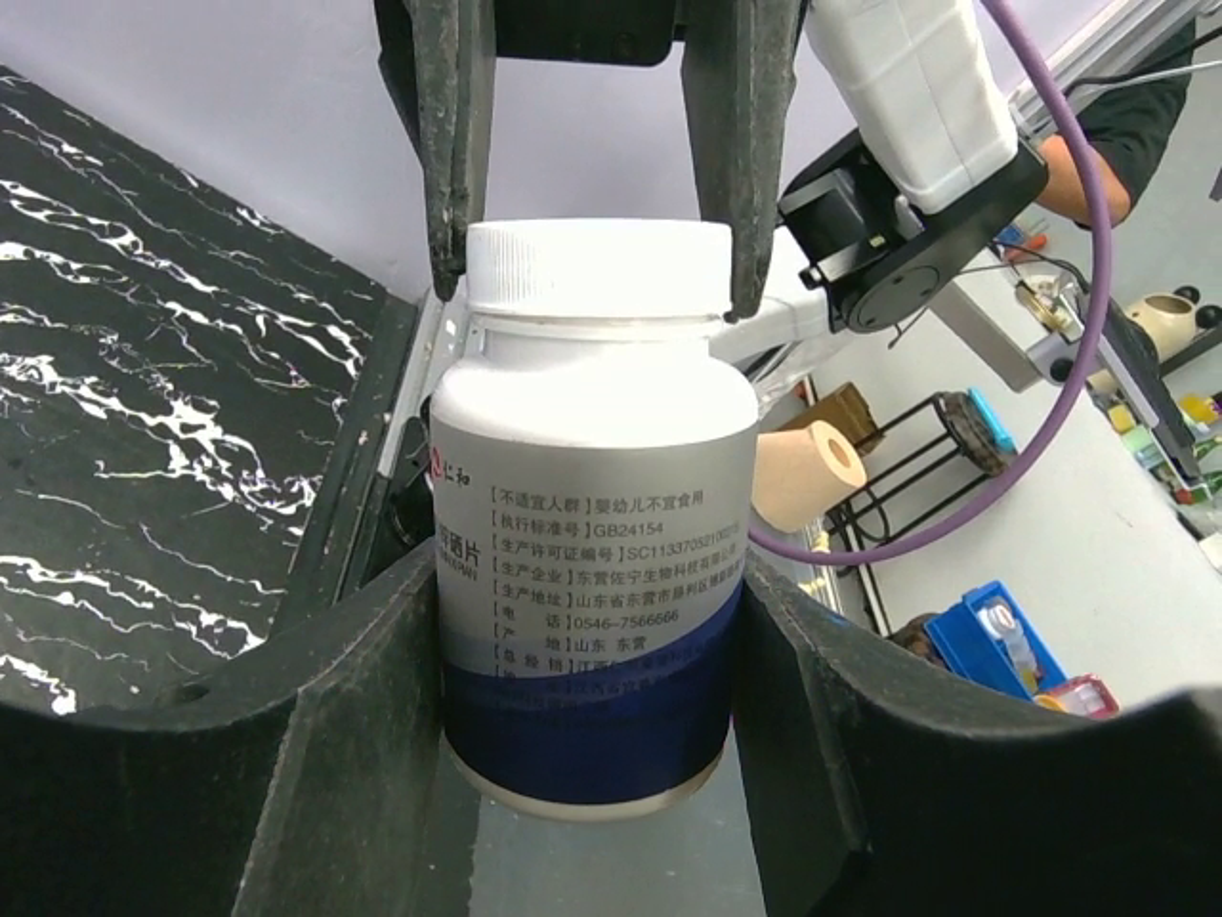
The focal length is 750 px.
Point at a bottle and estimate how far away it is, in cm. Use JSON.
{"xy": [592, 438], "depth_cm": 9.4}
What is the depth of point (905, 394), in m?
2.889
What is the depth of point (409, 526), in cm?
53.1
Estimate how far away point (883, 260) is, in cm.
40.9
